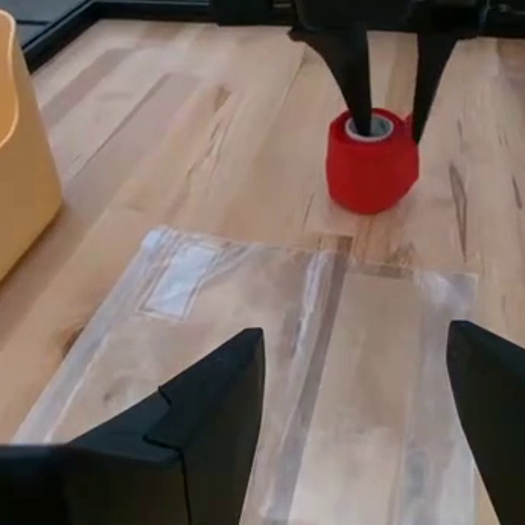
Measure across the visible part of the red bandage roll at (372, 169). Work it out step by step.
Real span ≈ 6.8 cm
Edges: (372, 108), (372, 213)
Span in pixels = 213 - 108 = 105 px
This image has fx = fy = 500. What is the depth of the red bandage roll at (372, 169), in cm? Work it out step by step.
Distance from the camera = focal length × real span / span in pixels = 500 × 6.8 / 105 = 32.4 cm
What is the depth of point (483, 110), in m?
0.420
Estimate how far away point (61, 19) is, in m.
0.557
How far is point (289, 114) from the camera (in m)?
0.427
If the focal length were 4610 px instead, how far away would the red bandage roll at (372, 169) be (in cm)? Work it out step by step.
Distance from the camera = focal length × real span / span in pixels = 4610 × 6.8 / 105 = 298.6 cm
